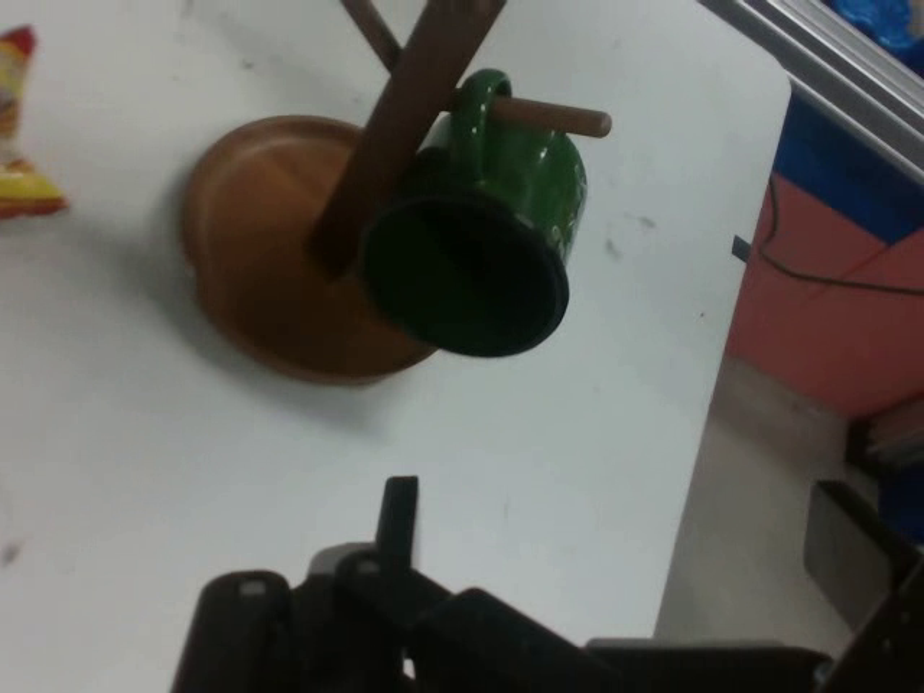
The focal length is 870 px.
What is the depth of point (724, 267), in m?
0.568
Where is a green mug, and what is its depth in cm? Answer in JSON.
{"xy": [467, 251], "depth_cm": 40.2}
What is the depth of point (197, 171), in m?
0.424
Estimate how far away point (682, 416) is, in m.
0.499
